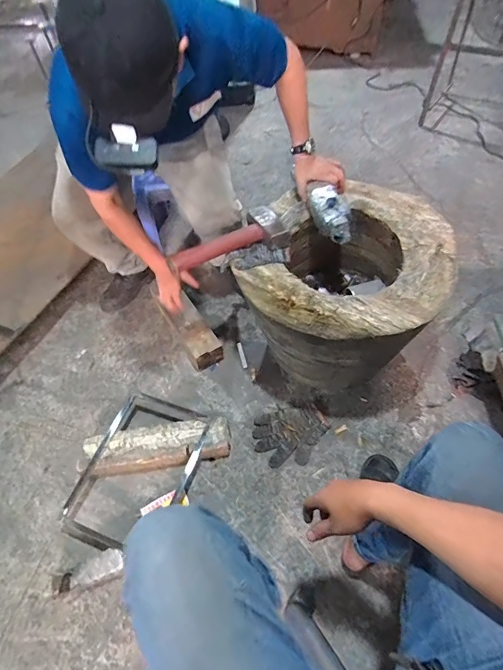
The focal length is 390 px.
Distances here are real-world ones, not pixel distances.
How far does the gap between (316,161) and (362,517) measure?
892mm

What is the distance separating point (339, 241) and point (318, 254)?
23.0 centimetres

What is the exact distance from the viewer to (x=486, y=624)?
16.31 inches

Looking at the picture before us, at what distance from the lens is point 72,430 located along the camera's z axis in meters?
1.121

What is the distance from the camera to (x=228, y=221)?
1.074 meters

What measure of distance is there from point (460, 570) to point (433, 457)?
14.9cm

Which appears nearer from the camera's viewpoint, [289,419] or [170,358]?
[289,419]

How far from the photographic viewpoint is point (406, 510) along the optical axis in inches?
18.72

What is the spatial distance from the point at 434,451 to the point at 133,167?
0.661 meters

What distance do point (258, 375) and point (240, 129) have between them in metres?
1.521

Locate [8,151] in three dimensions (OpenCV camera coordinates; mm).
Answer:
(-1346, -1016, 2148)

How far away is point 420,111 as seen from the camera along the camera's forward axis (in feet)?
6.664

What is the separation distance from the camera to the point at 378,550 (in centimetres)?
75.1

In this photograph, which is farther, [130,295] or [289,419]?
[130,295]

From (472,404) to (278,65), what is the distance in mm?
1013

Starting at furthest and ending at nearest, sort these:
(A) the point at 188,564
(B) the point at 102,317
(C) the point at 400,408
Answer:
(B) the point at 102,317 → (C) the point at 400,408 → (A) the point at 188,564

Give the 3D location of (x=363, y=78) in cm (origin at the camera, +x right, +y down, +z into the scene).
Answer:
(64.9, -149.0, 225.3)

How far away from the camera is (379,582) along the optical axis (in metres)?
0.868

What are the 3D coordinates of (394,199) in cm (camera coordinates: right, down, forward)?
(39.0, -37.0, 105.7)

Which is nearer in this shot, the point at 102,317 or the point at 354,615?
the point at 354,615

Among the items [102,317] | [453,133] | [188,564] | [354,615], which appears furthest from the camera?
[453,133]

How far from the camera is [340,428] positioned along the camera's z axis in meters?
1.081

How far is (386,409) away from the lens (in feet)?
3.635
